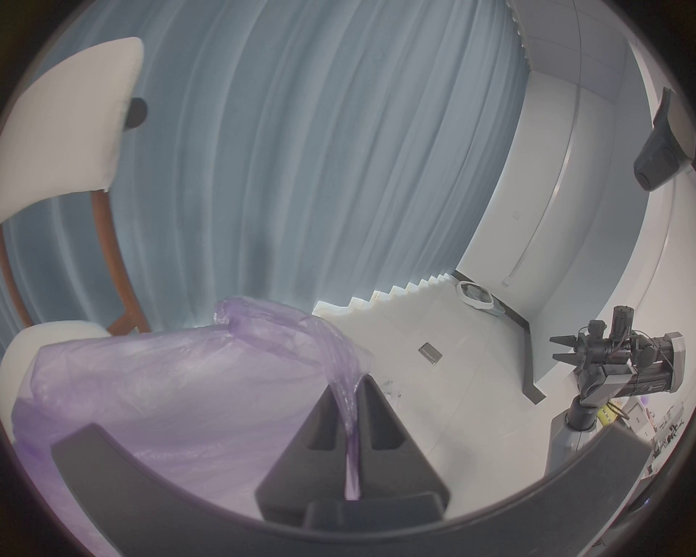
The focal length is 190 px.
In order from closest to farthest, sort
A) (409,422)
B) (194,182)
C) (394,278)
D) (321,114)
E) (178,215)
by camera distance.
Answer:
(194,182), (178,215), (321,114), (409,422), (394,278)

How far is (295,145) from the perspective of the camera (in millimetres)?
403

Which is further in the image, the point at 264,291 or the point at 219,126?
the point at 264,291

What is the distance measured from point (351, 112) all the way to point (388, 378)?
3.300 feet

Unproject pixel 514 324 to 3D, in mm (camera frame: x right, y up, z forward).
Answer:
(1790, -486, 1562)

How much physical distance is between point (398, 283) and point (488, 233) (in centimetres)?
138.0

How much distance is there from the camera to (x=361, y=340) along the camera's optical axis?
895 millimetres

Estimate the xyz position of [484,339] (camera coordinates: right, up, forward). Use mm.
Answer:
(1035, -455, 1185)

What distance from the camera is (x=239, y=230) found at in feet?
1.72

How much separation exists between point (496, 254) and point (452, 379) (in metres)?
1.65

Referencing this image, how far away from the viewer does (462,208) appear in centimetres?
126.4

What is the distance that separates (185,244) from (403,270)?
3.942ft

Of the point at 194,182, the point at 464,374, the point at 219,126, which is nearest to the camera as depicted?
the point at 219,126

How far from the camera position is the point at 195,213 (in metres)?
0.37

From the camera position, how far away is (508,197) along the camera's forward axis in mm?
1514

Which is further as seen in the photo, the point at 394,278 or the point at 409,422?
the point at 394,278

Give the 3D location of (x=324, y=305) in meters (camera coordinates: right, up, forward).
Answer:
(-0.123, -0.146, 1.022)

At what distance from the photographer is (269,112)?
14.79 inches

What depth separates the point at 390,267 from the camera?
1164 mm

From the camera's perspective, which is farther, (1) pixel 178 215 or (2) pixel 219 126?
(1) pixel 178 215

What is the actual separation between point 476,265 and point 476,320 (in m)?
0.82

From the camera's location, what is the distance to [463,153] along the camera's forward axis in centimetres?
89.4

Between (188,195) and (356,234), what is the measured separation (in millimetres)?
630
